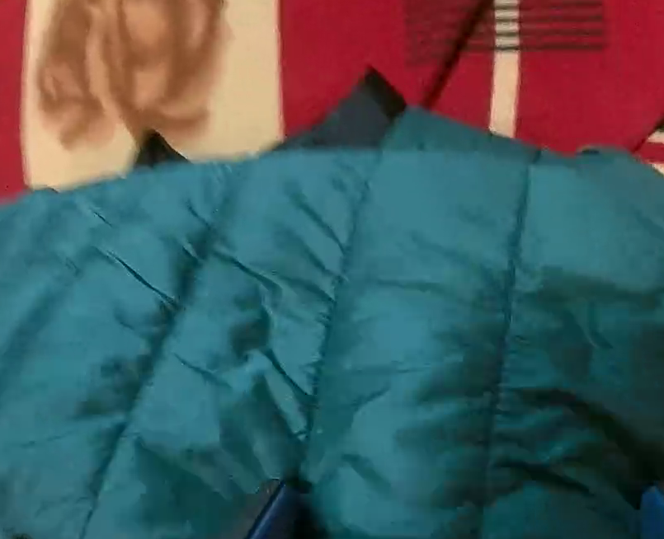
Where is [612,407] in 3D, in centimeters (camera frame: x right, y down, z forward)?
(6.4, 3.1, 10.1)

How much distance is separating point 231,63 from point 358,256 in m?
0.194

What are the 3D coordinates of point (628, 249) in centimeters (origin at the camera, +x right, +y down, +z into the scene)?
(8.1, -0.8, 12.5)

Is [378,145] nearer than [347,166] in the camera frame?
No

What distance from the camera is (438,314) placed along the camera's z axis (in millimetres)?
129

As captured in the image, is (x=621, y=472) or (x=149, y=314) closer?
(x=621, y=472)

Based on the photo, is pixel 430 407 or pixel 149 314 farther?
pixel 149 314

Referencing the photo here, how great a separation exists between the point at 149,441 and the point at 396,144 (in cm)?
15.6

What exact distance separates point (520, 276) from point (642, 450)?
5.6 cm

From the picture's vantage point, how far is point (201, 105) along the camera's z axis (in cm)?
29.7

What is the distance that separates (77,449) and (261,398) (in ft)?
0.189

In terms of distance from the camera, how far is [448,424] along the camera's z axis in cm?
10.7

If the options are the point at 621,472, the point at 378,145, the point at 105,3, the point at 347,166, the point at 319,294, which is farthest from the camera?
the point at 105,3

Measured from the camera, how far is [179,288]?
0.499 feet

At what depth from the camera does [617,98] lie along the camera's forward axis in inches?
8.19

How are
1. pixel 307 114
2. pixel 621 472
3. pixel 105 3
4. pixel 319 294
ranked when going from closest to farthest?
1. pixel 621 472
2. pixel 319 294
3. pixel 307 114
4. pixel 105 3

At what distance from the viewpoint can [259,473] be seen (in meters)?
0.116

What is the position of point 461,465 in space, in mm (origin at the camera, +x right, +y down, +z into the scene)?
(27, 42, 101)

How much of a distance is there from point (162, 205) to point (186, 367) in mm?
66

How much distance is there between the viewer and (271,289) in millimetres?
147

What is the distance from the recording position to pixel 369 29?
247 mm

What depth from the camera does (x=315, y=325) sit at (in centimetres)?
13.8

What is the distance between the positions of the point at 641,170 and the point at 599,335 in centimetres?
7.9
